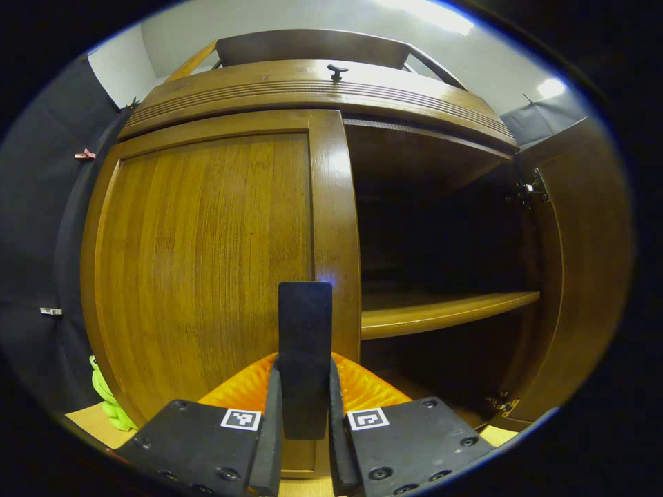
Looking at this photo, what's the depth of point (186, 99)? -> ~156 mm
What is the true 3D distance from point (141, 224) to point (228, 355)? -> ~142 mm
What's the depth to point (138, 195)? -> ~135 mm
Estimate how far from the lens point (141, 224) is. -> ~134 mm
